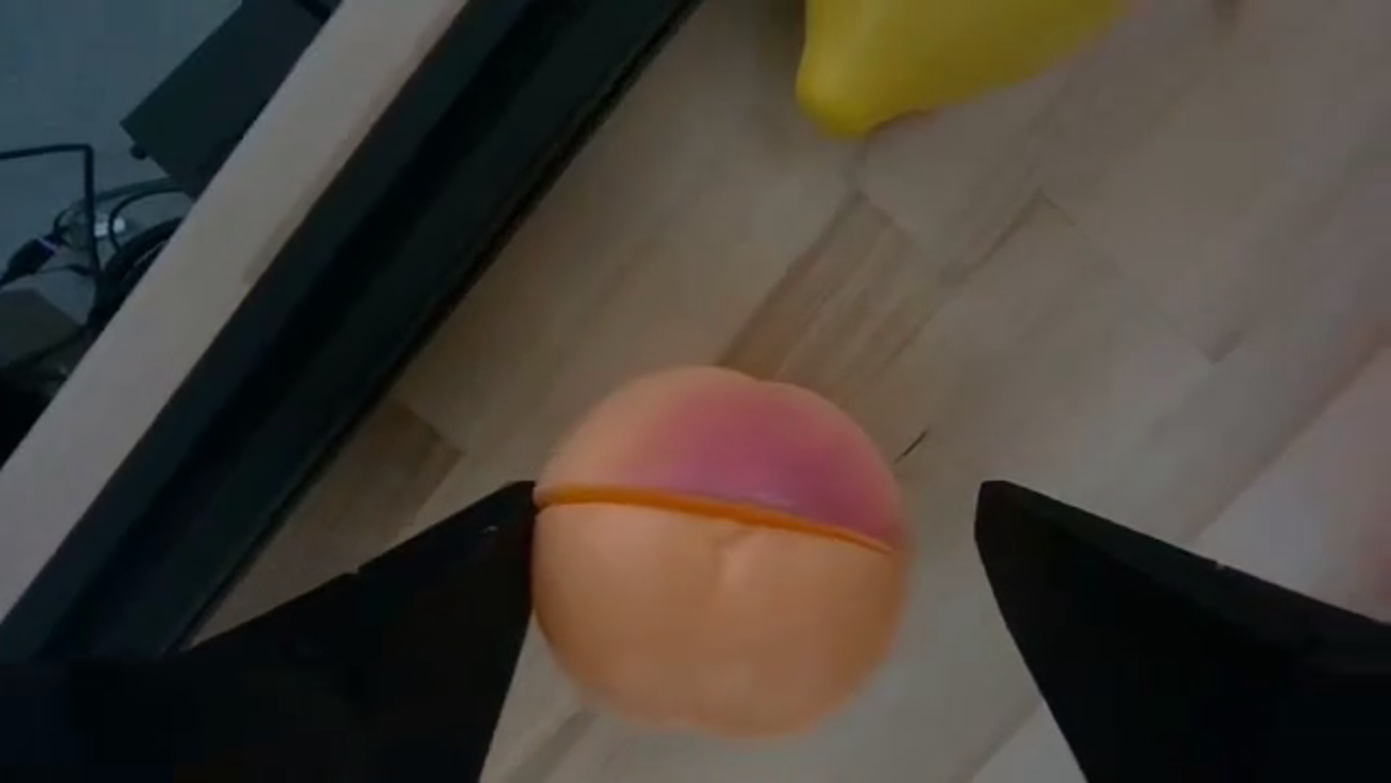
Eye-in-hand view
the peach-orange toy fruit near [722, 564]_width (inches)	2
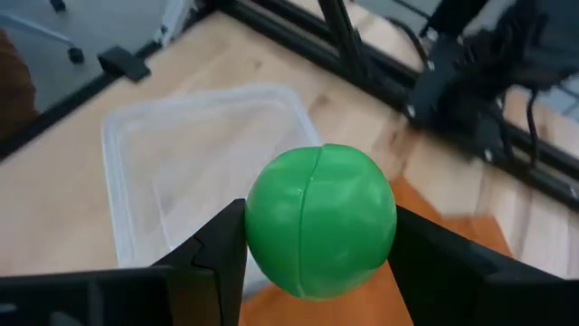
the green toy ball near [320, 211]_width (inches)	2
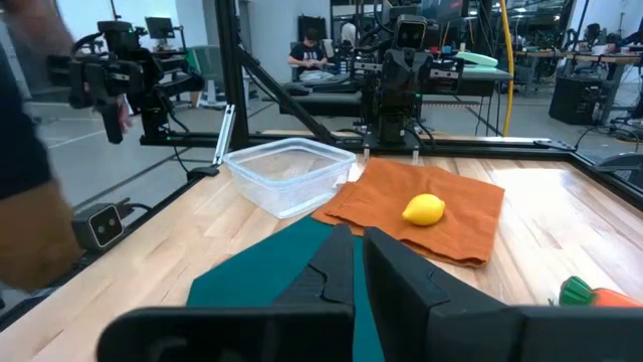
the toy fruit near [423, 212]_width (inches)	2
